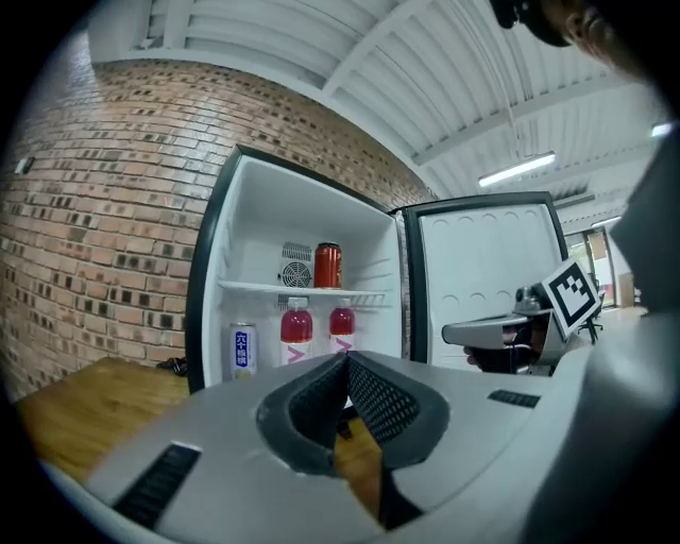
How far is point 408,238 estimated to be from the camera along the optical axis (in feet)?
1.200

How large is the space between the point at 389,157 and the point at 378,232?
1375mm

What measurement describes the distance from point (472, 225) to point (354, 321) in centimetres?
36.7

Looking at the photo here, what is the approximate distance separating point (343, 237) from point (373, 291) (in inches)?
7.79

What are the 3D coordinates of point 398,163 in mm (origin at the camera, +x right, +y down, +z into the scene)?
(601, -1128, 1434)

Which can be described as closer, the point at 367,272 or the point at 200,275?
the point at 200,275

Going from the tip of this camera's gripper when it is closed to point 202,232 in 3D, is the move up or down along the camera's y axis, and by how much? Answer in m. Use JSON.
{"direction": "up", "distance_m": 0.102}

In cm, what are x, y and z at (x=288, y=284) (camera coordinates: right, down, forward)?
(-14.3, 3.6, 42.0)

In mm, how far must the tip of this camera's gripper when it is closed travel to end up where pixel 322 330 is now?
362

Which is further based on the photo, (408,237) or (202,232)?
(408,237)

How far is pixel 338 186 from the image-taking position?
1.013 ft

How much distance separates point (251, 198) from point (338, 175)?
0.730 m

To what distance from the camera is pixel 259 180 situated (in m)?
0.252

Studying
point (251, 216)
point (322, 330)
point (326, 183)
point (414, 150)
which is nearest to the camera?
point (326, 183)

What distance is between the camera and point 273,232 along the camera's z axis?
16.31 inches

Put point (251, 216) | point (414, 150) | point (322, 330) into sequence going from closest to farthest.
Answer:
point (251, 216)
point (322, 330)
point (414, 150)

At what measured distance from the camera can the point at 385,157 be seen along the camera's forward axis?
1.270 meters

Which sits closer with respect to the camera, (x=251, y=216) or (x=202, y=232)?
(x=202, y=232)

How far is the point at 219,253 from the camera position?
0.576 ft

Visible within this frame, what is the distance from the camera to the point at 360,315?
45.5cm

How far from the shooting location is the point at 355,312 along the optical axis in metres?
0.473

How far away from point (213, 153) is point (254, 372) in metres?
0.817

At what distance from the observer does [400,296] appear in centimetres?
36.7

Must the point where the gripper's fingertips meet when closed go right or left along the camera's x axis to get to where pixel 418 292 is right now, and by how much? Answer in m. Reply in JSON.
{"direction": "right", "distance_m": 0.163}

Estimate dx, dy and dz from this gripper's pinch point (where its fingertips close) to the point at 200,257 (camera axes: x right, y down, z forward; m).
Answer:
(-0.178, -0.070, 0.046)

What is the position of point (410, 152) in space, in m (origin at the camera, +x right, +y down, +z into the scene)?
(0.901, -1.544, 1.707)

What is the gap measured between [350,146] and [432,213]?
1011 mm
